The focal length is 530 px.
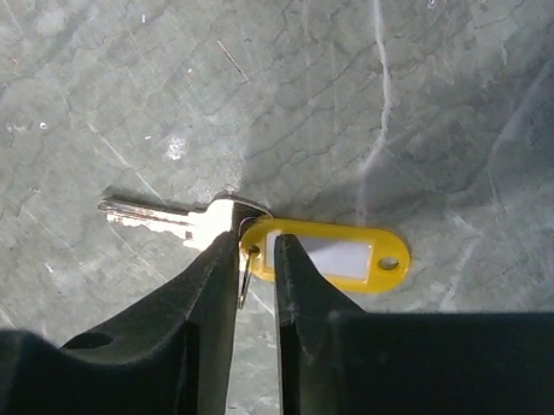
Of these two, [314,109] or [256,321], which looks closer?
[314,109]

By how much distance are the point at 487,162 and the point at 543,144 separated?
1.4cm

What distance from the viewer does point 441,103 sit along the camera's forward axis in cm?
12.5

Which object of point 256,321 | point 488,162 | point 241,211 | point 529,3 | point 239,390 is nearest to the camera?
point 529,3

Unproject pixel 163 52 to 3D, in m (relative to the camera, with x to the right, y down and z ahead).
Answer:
(-0.029, -0.039, 0.130)

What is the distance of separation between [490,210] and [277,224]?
58 millimetres

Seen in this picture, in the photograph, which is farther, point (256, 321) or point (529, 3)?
point (256, 321)

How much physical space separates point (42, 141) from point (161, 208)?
1.55 inches

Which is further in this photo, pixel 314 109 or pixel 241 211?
pixel 241 211

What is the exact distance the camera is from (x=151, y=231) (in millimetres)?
164

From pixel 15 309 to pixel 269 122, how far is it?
0.424ft

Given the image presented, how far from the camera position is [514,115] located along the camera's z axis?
123 millimetres

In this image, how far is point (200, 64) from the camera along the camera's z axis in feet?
0.426

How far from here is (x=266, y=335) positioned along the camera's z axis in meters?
0.181

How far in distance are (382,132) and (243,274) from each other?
0.064 metres

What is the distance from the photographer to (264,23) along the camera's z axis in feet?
0.398

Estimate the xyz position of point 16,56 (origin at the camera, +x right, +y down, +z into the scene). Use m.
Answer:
(-0.070, -0.041, 0.138)

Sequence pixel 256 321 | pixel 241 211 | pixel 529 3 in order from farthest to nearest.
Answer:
pixel 256 321, pixel 241 211, pixel 529 3

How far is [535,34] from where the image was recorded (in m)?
0.112

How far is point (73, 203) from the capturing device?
163mm

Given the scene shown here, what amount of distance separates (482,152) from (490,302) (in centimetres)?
5.0

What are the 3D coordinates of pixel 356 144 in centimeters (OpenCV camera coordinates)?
(2.1, -1.6, 13.5)

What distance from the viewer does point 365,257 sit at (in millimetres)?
154
